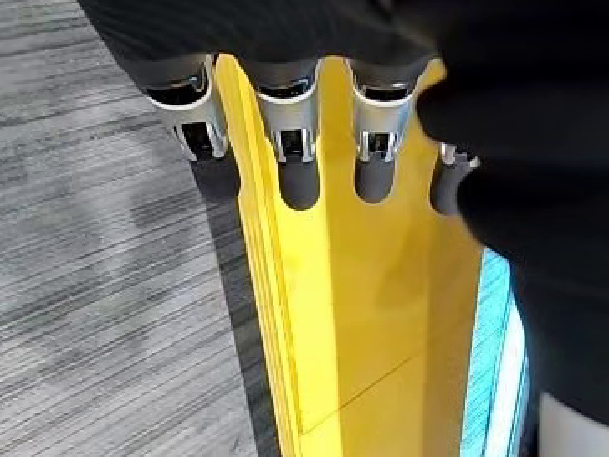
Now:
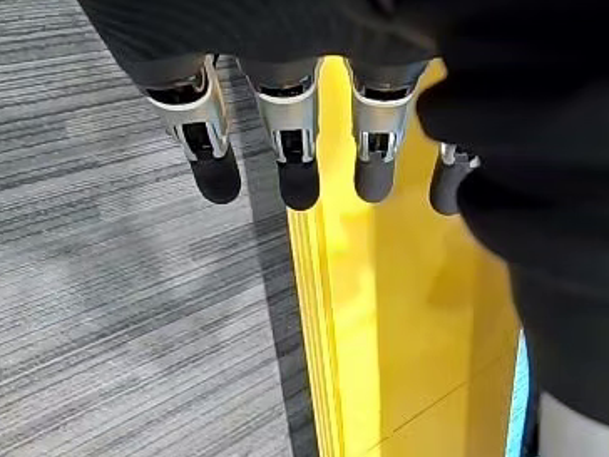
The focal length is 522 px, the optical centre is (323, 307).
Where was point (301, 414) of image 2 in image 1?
[259, 385]
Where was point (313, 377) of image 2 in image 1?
[267, 347]
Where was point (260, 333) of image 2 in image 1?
[213, 303]
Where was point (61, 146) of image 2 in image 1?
out of view
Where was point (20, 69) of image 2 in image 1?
out of view
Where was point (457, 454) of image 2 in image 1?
[416, 420]
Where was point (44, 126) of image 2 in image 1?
out of view
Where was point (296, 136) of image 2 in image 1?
on the gripper
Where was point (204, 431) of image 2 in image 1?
[157, 405]
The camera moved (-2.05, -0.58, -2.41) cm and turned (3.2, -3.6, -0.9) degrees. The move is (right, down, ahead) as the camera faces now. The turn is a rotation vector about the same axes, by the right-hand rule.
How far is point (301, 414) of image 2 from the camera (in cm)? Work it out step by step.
Match in image 1: (259, 385)
Lens distortion: small
Without the rotation = (259, 385) rotated by (-3.2, 3.6, 0.9) degrees = (290, 414)
Disparity in x = 290 - 301 = -11 px
Pixels from centre = 290 - 323 = -33 px
Depth = (focal length * move right - pixels from centre * move ahead) / disparity = (522 * (-2.05) - (-33) * (-2.41)) / (-11) = (-1070.1 - 79.53) / (-11) = -1149.63 / (-11) = 104.5 cm
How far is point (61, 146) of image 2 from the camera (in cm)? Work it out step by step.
Match in image 1: out of view, so can't triangulate
Estimated depth ~ 62.9 cm
